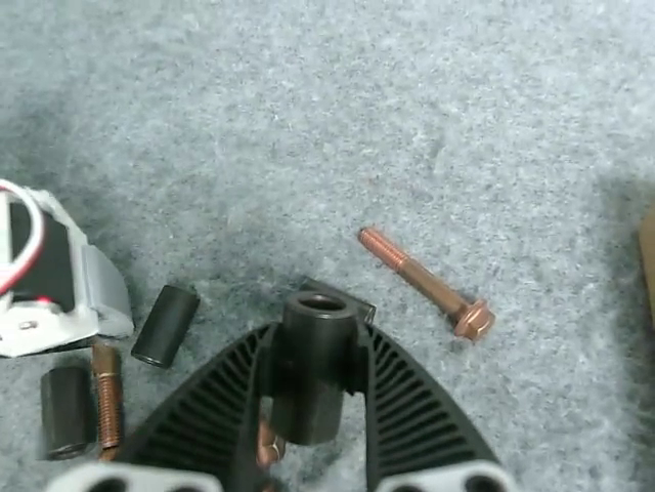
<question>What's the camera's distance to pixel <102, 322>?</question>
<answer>approx. 17.8cm</answer>
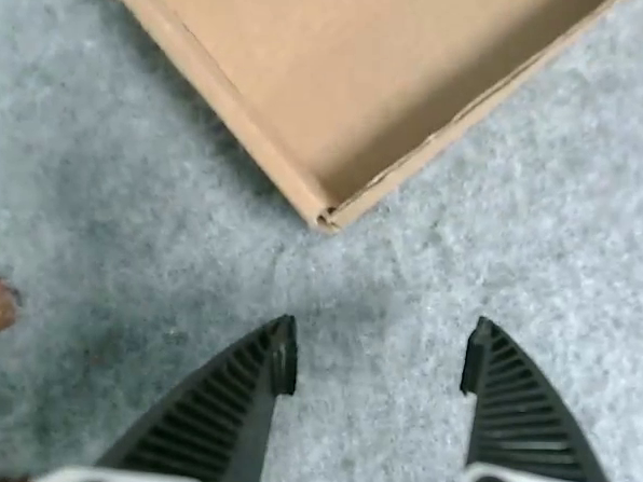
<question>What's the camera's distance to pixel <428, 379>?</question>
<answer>approx. 15.6cm</answer>
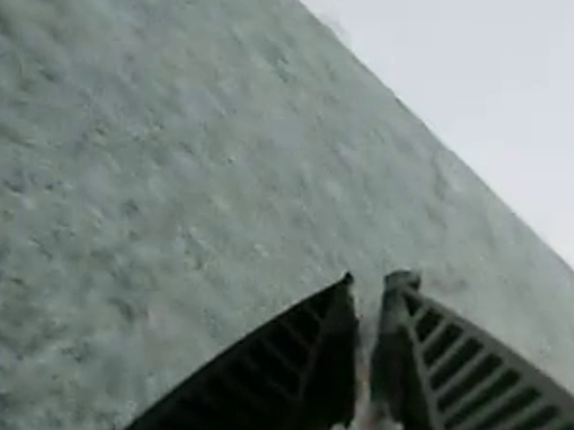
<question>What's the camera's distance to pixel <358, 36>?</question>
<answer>approx. 46.1cm</answer>
